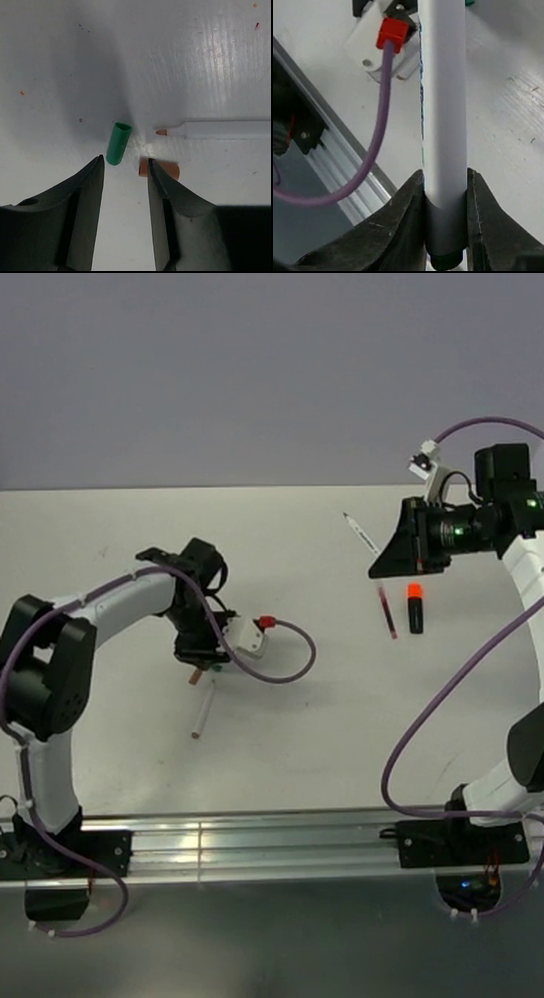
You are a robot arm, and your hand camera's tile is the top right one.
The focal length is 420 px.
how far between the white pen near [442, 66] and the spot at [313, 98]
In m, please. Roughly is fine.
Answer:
0.59 metres
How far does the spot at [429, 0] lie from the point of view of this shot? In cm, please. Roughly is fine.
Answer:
11 centimetres
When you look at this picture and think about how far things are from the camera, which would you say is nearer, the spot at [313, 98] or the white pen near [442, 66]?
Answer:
The white pen near [442, 66]
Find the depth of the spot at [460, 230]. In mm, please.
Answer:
124 millimetres
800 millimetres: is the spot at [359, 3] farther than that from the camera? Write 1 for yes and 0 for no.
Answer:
0
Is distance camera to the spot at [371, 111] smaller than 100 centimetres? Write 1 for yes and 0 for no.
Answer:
1
